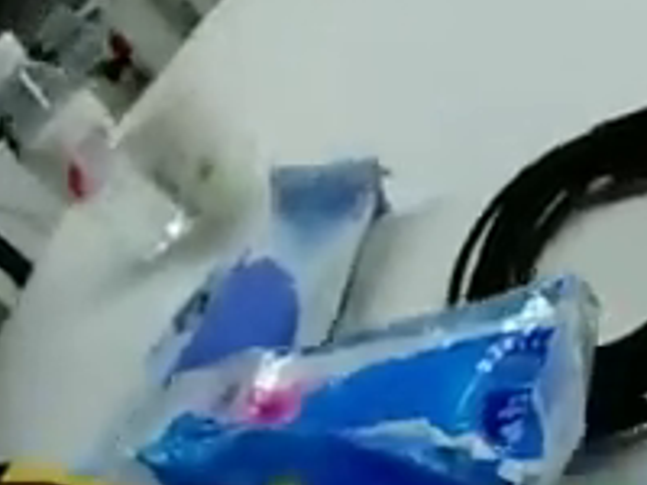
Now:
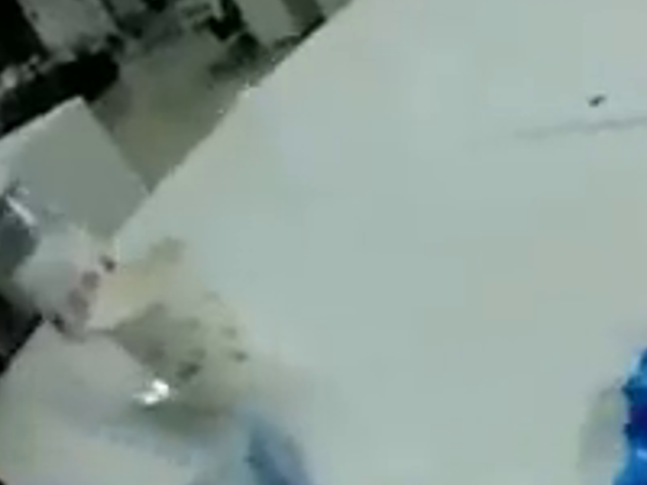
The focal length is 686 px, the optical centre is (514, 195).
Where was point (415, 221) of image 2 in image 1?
[372, 39]
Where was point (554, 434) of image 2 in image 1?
[529, 89]
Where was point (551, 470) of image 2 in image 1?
[534, 105]
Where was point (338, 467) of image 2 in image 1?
hidden
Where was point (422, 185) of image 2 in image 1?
[370, 21]
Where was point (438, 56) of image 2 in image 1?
out of view
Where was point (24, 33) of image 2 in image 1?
out of view
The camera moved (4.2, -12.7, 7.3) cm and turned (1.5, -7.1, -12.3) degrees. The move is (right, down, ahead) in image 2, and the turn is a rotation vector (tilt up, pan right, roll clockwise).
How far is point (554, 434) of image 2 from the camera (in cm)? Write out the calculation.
Match in image 1: (529, 89)
Lens distortion: too large to triangulate
Depth ≈ 25.1 cm
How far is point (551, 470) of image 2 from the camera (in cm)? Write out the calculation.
Match in image 1: (534, 105)
Lens distortion: too large to triangulate
Depth ≈ 23.8 cm
